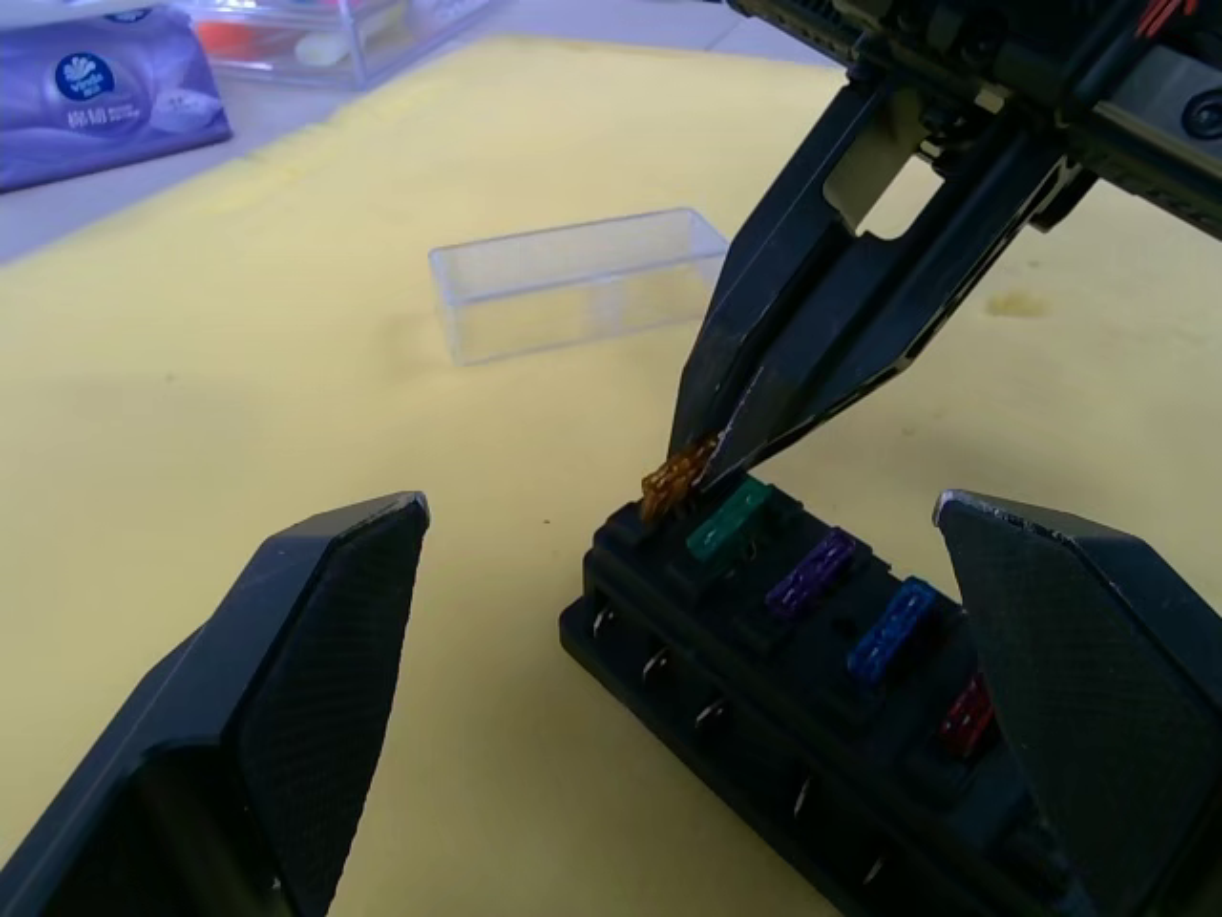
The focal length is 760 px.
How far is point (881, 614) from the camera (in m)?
0.123
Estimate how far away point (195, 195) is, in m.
0.318
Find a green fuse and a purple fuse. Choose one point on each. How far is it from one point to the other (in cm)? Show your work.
Green fuse: pixel (722, 526), depth ≈ 13.1 cm
Purple fuse: pixel (821, 568), depth ≈ 12.6 cm
Offset across the image ≈ 1.7 cm
Depth offset = 13.1 − 12.6 = 0.5 cm
Straight-line distance = √(offset across the image² + depth offset²) = √(1.7² + 0.5²) = 1.8 cm
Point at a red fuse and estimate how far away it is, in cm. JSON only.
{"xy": [969, 717], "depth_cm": 10.9}
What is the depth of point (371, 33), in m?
0.466
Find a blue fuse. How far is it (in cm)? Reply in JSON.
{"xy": [909, 606], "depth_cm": 12.0}
